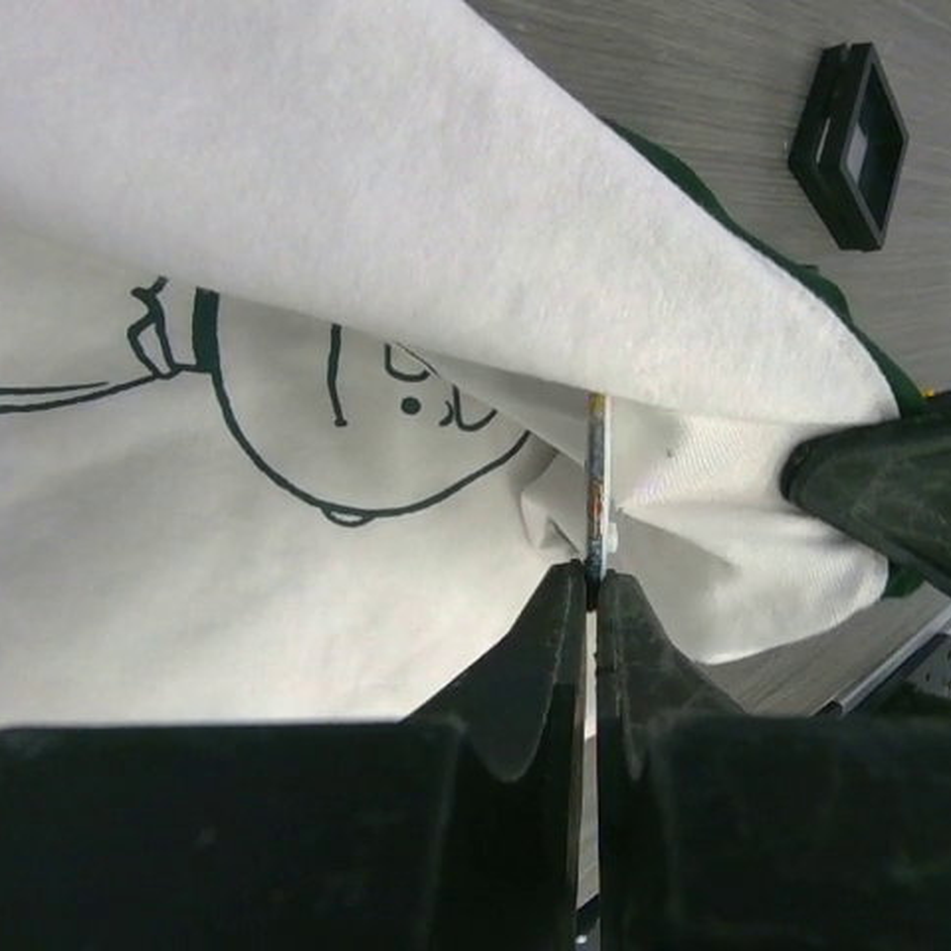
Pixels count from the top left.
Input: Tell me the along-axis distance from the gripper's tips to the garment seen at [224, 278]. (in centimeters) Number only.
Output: 2.6
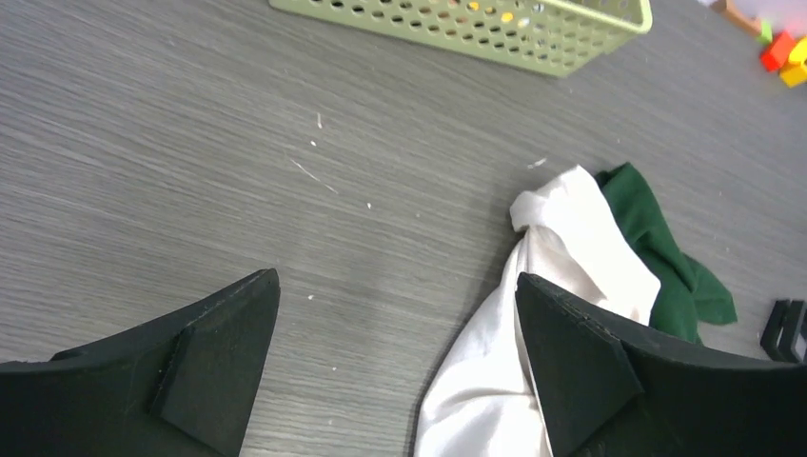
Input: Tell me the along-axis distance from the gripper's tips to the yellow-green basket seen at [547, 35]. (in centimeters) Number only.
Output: 23.6
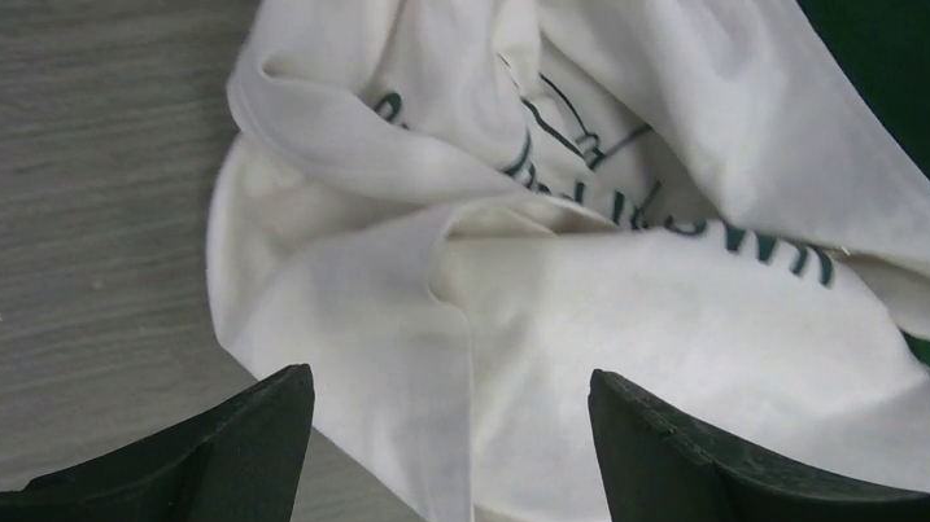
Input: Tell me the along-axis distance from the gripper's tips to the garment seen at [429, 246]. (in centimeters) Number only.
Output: 3.9
